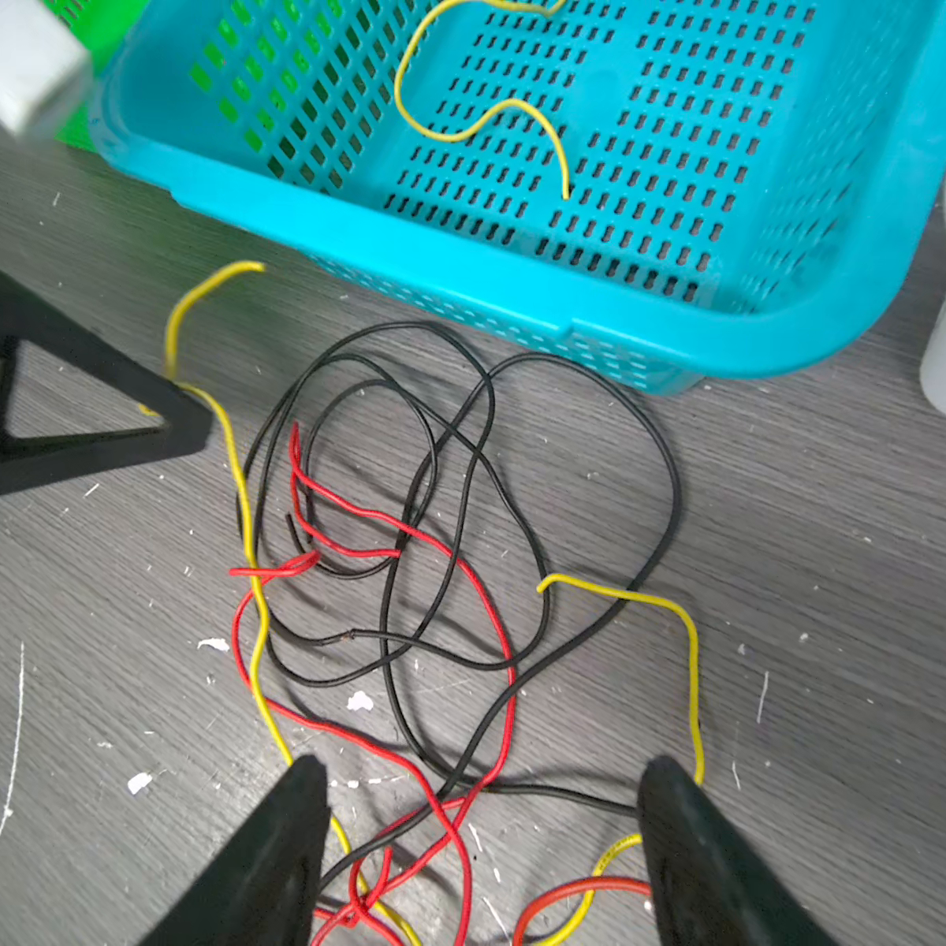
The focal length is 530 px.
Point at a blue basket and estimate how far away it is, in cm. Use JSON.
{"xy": [759, 126], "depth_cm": 23.8}
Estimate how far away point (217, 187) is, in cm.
16.1
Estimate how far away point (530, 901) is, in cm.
18.4
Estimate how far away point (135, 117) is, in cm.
19.0
